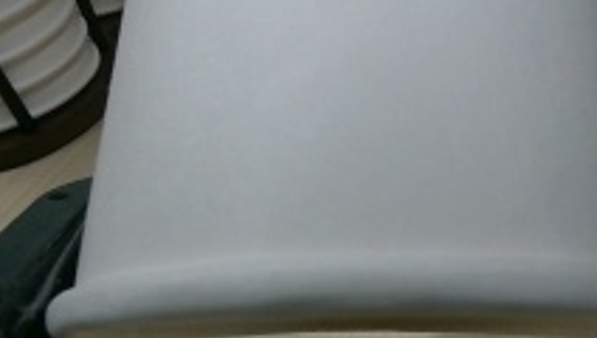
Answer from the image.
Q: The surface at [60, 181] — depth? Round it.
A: 27 cm
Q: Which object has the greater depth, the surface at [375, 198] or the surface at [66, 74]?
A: The surface at [66, 74]
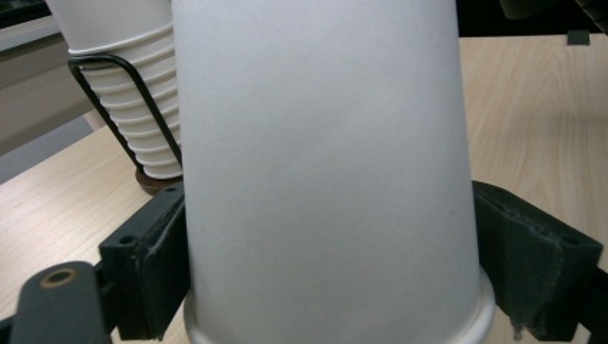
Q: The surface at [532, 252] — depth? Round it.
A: 7 cm
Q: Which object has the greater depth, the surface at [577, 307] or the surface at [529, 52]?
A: The surface at [529, 52]
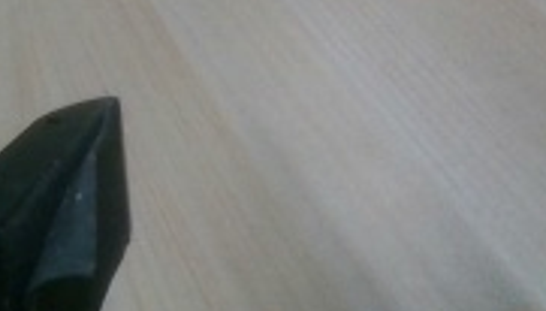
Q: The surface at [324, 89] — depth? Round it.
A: 16 cm
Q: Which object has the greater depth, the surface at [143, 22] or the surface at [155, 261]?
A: The surface at [143, 22]
